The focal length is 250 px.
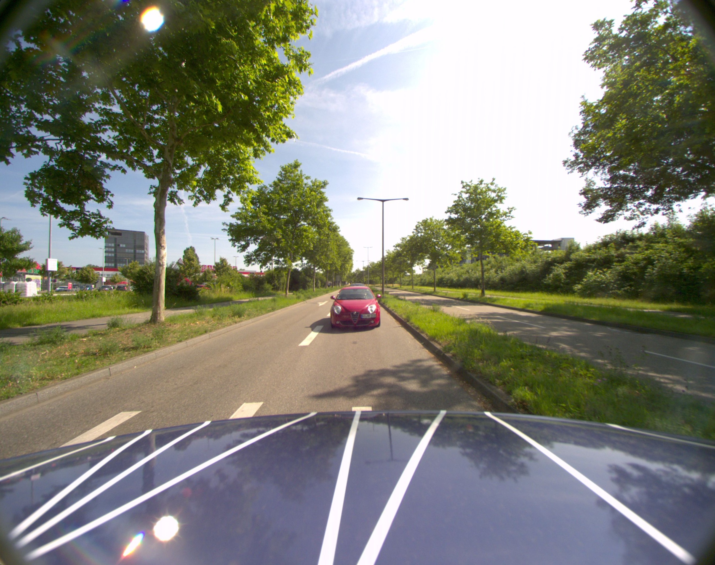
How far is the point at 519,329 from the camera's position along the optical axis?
936 centimetres

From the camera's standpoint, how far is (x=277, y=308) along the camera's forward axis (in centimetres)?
1552

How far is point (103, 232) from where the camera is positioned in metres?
9.45

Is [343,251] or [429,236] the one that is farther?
[343,251]

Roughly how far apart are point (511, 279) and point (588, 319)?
88.9 feet

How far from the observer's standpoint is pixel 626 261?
24.3m

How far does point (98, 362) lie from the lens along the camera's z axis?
5.29 metres

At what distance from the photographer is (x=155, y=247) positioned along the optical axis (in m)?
7.96

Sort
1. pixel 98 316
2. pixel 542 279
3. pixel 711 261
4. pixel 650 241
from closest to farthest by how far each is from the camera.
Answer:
pixel 98 316 < pixel 711 261 < pixel 650 241 < pixel 542 279

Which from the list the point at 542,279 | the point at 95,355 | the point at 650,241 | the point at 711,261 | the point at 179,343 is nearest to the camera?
the point at 95,355

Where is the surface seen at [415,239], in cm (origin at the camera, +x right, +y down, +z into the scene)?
(829, -674, 3700)

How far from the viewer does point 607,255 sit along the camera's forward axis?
2574cm

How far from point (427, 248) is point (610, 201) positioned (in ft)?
64.7

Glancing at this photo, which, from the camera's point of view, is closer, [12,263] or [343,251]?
[12,263]

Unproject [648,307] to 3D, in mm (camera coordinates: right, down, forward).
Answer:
(17237, 1298, 14927)

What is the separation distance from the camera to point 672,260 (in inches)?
724

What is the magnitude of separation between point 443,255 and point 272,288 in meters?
25.2

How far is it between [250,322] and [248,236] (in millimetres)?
11765

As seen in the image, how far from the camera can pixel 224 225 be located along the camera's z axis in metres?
19.7

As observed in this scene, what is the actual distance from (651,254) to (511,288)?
1393 centimetres

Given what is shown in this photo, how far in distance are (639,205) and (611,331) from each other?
582 inches

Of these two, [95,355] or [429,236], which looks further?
[429,236]

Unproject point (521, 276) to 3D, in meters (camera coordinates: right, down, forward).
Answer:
(22.01, -1.20, 33.98)
